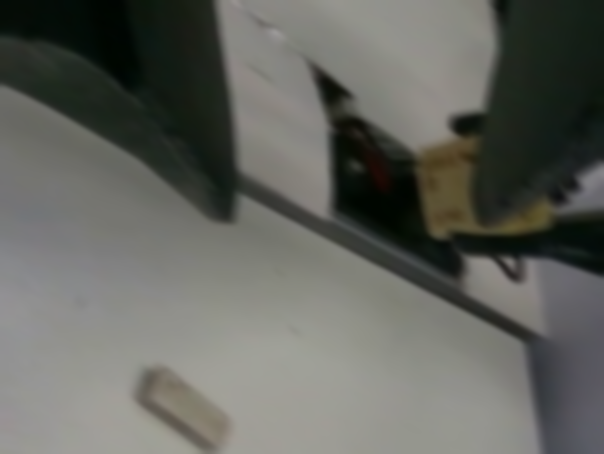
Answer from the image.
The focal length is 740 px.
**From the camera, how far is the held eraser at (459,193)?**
Approx. 16.3 centimeters

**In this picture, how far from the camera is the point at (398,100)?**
Approx. 73.3 centimeters

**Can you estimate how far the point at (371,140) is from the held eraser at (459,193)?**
Approx. 48.0 centimeters

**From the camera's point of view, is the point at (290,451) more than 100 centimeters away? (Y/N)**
N

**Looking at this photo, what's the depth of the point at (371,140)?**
Approx. 63.8 centimeters

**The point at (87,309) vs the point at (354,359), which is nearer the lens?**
The point at (87,309)

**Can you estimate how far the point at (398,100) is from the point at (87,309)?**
Approx. 44.9 centimeters

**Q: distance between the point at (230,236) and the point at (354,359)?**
Approx. 13.8 centimeters

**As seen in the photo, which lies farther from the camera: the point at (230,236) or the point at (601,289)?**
The point at (601,289)

